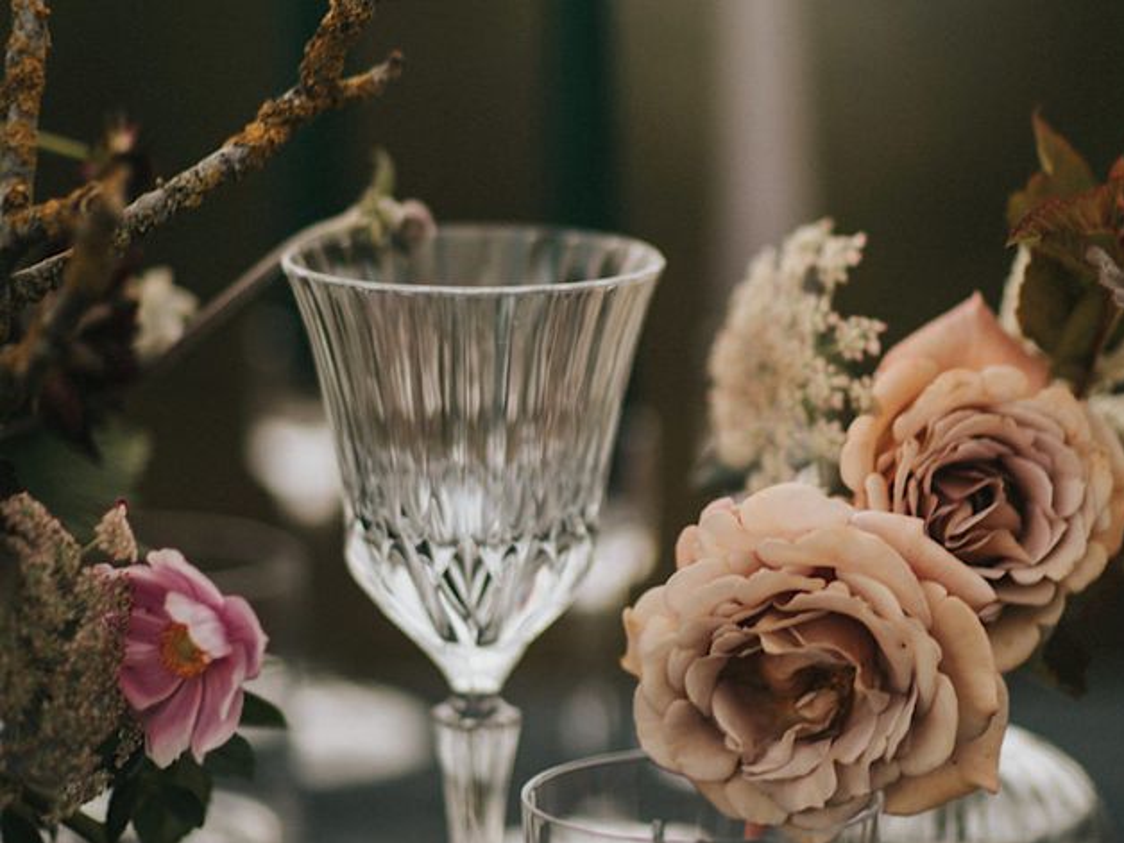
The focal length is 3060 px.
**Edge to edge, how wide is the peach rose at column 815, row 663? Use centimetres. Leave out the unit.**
8.2

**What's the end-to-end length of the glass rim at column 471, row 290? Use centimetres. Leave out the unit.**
9.1

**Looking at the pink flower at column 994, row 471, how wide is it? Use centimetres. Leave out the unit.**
6.7

